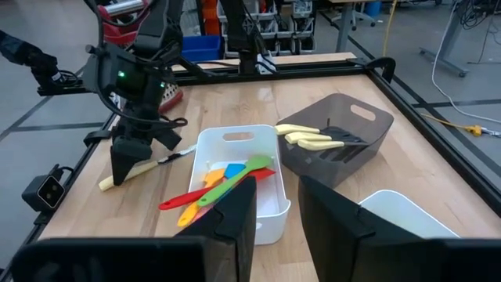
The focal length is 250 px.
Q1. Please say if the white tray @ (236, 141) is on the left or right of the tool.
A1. Left.

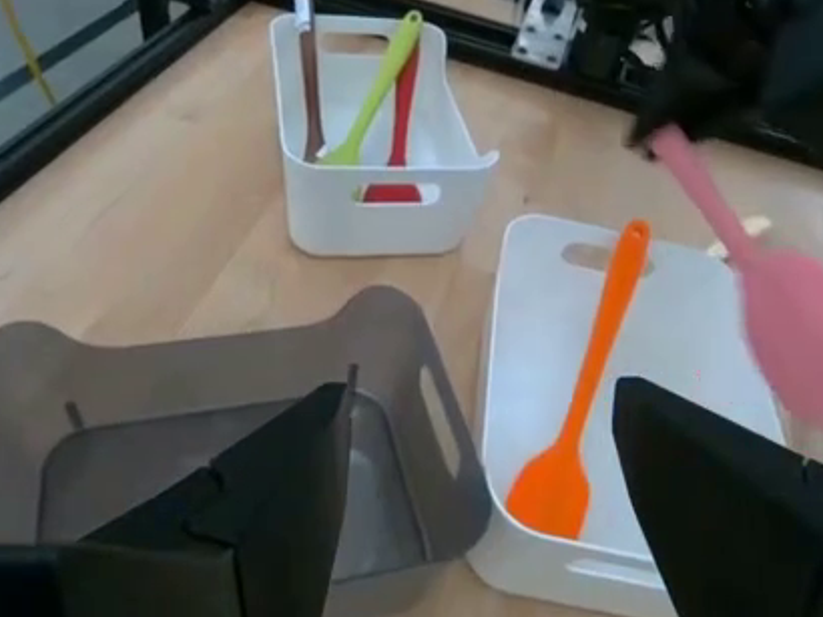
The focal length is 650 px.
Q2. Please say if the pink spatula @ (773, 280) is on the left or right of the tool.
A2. Right.

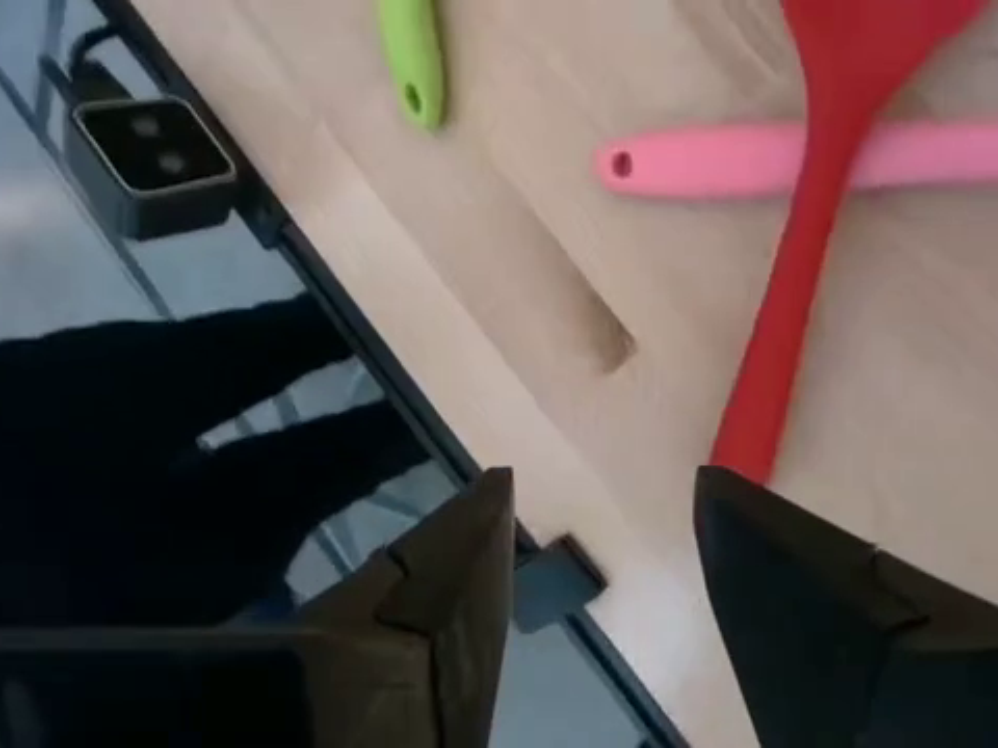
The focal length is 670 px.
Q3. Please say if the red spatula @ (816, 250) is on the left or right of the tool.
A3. Right.

